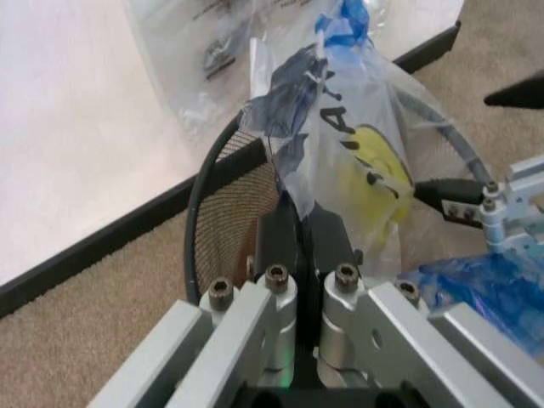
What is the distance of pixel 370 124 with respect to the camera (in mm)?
213

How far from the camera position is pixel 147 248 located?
0.501 meters

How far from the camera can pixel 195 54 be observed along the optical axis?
0.294 metres

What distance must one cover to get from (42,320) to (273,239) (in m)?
0.533

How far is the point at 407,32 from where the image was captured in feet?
1.856

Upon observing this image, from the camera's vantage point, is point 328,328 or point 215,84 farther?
point 215,84

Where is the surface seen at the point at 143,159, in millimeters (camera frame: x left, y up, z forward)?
(196, 54, 422)

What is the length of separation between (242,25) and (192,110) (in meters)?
0.095

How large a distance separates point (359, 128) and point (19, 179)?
0.411m

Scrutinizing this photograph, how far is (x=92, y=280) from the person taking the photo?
480 millimetres

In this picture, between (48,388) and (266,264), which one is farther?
(48,388)

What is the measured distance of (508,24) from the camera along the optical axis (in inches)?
27.78

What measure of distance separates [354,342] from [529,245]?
0.137 m

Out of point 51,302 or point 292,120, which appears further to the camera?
point 51,302

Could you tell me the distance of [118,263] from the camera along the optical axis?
49.1cm

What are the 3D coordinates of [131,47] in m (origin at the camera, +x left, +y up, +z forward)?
(0.165, 0.142, 0.324)

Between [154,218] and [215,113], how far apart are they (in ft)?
0.785

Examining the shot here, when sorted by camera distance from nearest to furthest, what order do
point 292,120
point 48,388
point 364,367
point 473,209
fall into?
point 364,367 < point 292,120 < point 473,209 < point 48,388

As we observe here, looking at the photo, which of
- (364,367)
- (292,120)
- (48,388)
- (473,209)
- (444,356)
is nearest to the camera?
(444,356)

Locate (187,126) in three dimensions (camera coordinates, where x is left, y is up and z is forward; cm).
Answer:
(9.6, 6.9, 31.7)

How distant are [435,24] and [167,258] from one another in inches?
26.29

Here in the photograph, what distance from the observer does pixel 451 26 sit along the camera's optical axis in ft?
2.078

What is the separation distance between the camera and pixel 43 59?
28.8 centimetres
